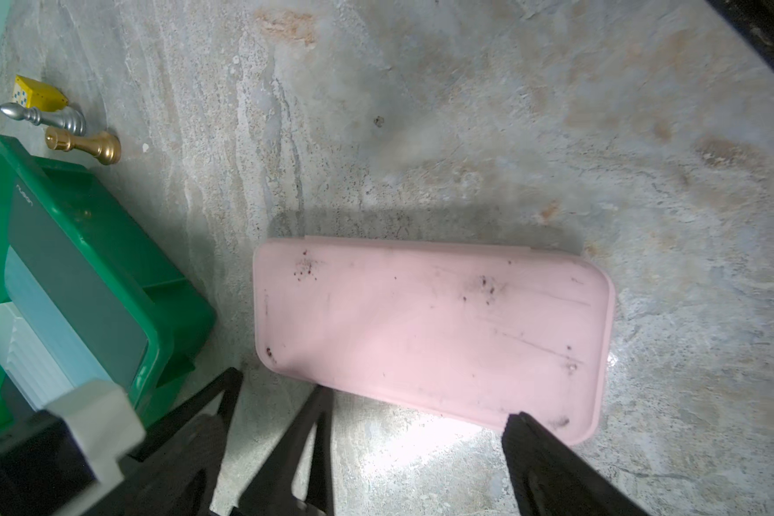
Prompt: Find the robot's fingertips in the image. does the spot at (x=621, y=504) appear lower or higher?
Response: Lower

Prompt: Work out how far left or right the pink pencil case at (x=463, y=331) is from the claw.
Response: Right 5.5 centimeters

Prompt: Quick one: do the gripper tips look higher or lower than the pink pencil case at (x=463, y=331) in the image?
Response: Lower

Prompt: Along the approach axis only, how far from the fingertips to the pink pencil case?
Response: ~5.7 centimeters

